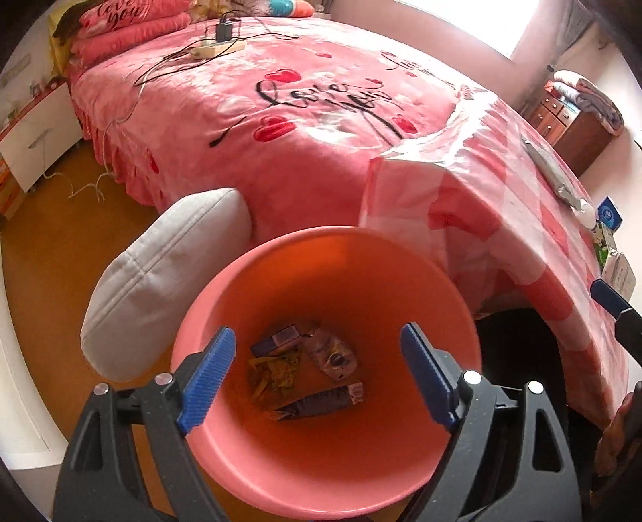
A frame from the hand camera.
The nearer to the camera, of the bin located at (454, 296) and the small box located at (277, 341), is the bin.
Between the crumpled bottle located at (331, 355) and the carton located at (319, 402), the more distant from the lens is the crumpled bottle.
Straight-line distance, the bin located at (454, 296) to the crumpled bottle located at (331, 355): 6 inches.
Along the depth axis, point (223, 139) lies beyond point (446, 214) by 5 inches.
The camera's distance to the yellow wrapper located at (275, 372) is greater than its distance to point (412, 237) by 2 inches.
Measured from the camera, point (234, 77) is 14 inches away.
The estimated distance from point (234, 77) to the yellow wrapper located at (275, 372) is 20 inches.
